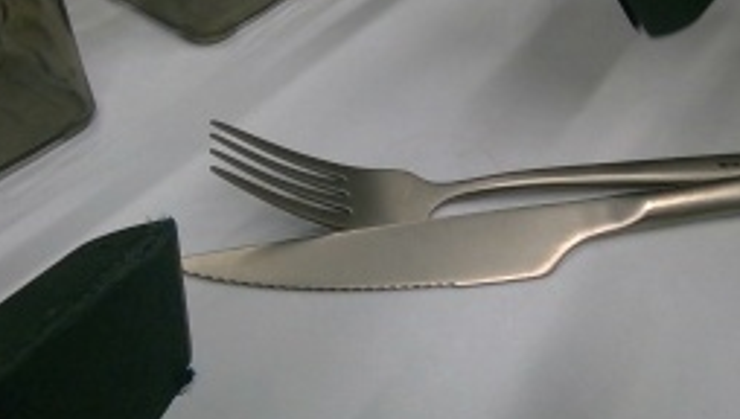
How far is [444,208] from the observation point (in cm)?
18.3

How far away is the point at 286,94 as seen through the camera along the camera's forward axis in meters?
0.208

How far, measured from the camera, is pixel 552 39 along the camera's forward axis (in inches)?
9.36

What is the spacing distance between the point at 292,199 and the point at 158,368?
0.311 feet

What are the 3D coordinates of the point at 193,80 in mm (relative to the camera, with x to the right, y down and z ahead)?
(-56, -42, 208)

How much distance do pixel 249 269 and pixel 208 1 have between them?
0.095 metres

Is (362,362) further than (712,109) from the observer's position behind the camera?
No

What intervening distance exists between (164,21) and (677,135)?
18.0 centimetres

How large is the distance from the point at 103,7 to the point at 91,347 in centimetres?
19.2

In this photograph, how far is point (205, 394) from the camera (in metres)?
0.145

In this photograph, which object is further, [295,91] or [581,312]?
[295,91]

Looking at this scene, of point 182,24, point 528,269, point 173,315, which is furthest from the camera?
point 182,24

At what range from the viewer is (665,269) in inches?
6.82

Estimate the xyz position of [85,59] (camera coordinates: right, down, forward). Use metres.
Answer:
(-0.090, -0.048, 0.211)

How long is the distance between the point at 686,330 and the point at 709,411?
0.022 metres

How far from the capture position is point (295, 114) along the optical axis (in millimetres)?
201

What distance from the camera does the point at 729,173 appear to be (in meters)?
0.191

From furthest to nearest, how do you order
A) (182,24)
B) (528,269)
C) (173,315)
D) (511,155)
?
(182,24), (511,155), (528,269), (173,315)

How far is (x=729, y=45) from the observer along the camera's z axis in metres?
0.245

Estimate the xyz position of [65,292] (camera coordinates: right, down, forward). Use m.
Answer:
(-0.031, 0.008, 0.068)

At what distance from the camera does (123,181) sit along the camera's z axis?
0.181m

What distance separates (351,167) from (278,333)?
2.14 inches
